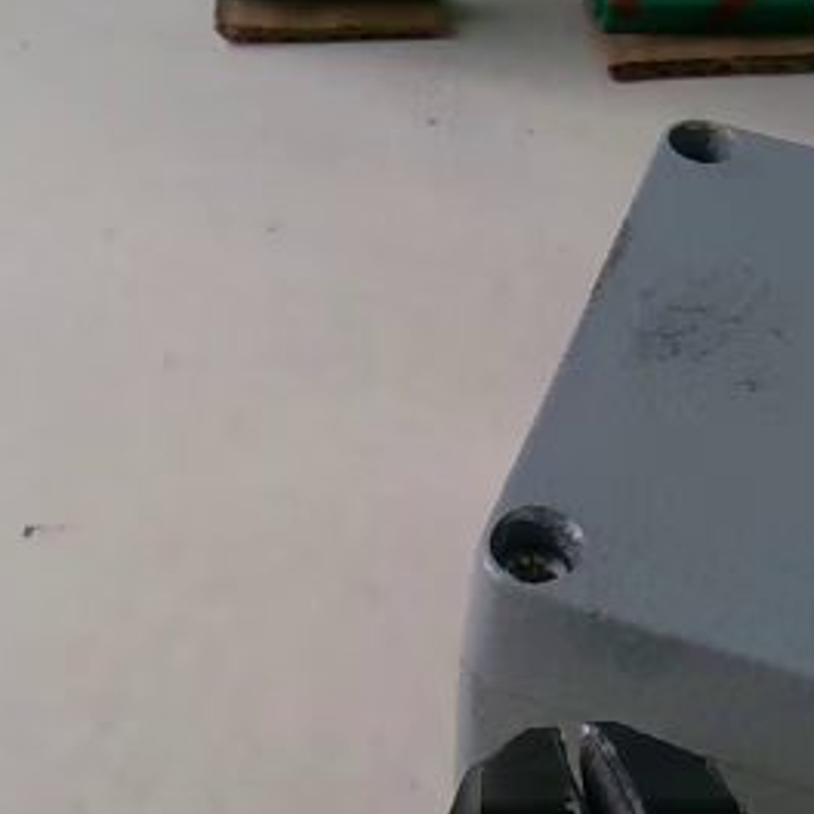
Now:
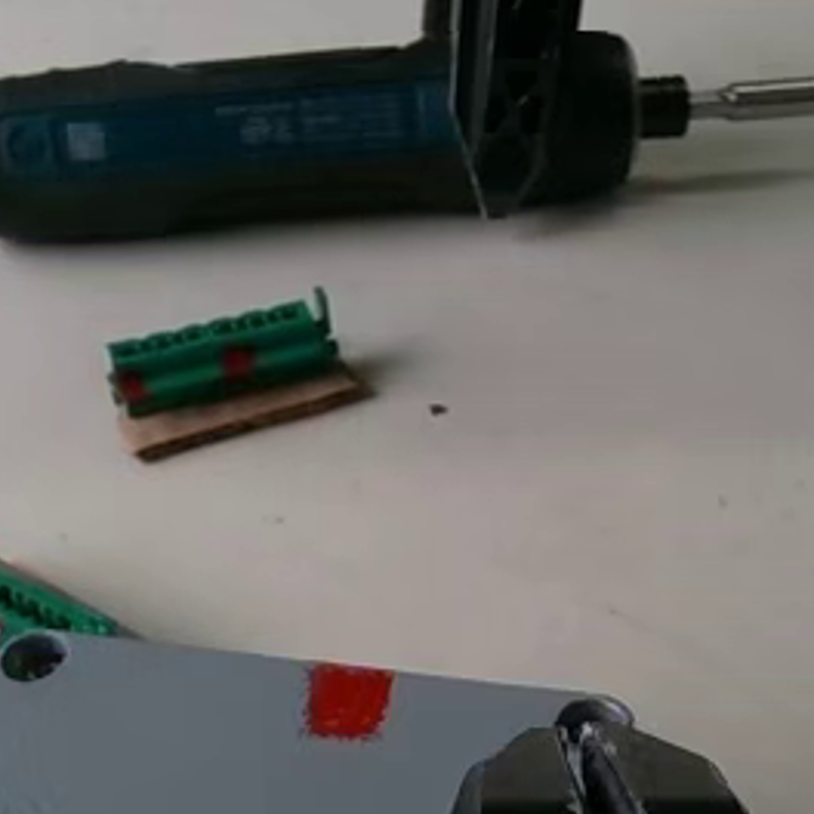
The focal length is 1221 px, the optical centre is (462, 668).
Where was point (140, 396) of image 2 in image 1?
[628, 5]
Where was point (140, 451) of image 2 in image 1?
[613, 66]
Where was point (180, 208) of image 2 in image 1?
out of view
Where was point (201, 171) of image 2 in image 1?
out of view
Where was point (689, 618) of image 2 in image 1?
out of view
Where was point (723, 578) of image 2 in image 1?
out of view
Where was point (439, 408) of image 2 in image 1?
out of view
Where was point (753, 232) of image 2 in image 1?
out of view
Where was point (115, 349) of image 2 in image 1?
out of view
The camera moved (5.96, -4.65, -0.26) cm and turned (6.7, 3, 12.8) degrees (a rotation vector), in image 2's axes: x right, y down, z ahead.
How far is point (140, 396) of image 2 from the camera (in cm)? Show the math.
Match in image 1: (628, 5)
Lens distortion: small
With the camera's turn undone = (628, 5) rotated by (-6.7, -3, -12.8) degrees = (430, 168)
Parallax in x = 430 − 140 = 290 px
Pixels from centre = 430 − 462 = -32 px
Depth = (focal length × move right − pixels from centre × move ahead) / parallax = (1221 × 5.96 − (-32) × (-0.26)) / 290 = (7277.16 − 8.32) / 290 = 7268.84 / 290 = 25.1 cm
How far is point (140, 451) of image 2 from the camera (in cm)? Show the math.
Match in image 1: (613, 66)
Lens distortion: small
With the camera's turn undone = (613, 66) rotated by (-6.7, -3, -12.8) degrees = (429, 224)
Parallax in x = 429 − 140 = 289 px
Pixels from centre = 429 − 462 = -33 px
Depth = (focal length × move right − pixels from centre × move ahead) / parallax = (1221 × 5.96 − (-33) × (-0.26)) / 289 = (7277.16 − 8.58) / 289 = 7268.58 / 289 = 25.2 cm
